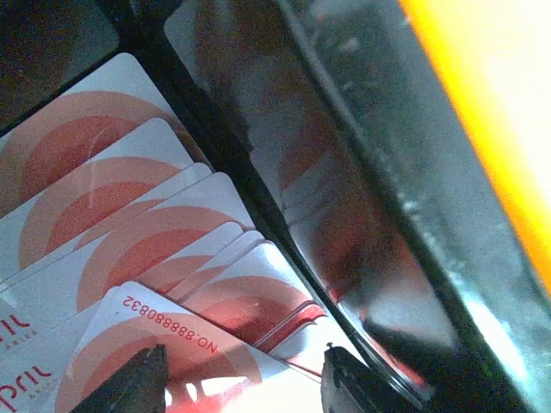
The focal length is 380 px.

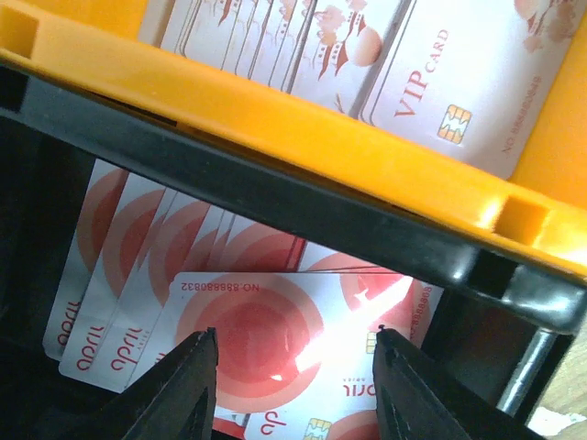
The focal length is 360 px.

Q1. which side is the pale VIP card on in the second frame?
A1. left

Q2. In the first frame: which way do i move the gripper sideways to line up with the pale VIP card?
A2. left

